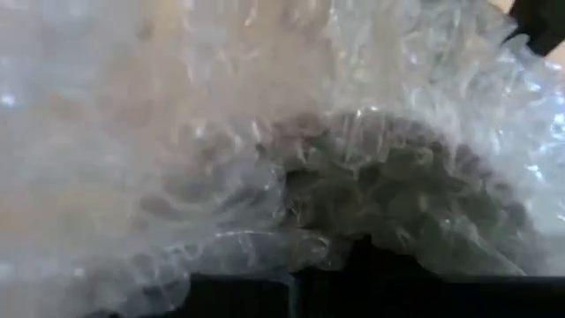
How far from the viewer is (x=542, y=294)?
1.34 inches

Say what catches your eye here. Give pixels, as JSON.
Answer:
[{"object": "wrap", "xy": [264, 132]}]
